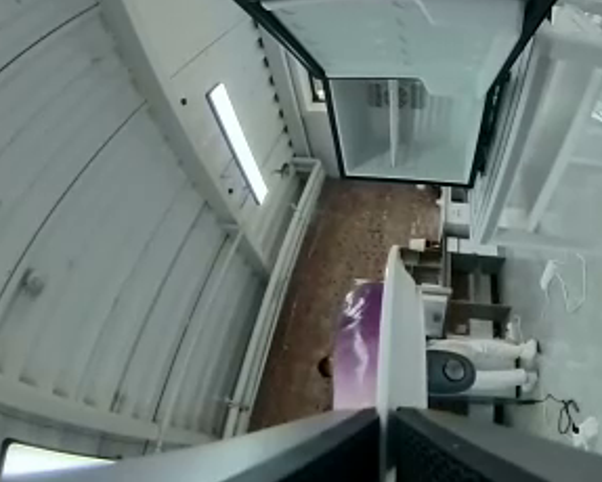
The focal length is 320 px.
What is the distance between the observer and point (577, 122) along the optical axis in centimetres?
61.0

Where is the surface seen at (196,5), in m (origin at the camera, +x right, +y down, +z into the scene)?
(-0.990, -1.977, 2.446)

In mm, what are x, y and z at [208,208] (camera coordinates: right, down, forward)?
(-877, -307, 3090)

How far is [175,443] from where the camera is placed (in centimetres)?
246.7

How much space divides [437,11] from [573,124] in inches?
22.85

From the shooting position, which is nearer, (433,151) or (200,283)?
(433,151)

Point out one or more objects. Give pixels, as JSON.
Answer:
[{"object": "eggplant", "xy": [349, 338]}]

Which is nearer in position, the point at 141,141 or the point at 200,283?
the point at 141,141

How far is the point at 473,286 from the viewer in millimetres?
3136

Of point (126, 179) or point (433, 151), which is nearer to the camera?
point (433, 151)

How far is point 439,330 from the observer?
243.5 centimetres

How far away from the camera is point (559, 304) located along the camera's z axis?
5.155 feet

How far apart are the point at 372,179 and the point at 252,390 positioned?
9.308ft

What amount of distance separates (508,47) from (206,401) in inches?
141.09

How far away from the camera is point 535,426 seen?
5.257 ft

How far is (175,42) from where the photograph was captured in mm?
2355

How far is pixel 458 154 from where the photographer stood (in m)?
1.022

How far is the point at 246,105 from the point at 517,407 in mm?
4006
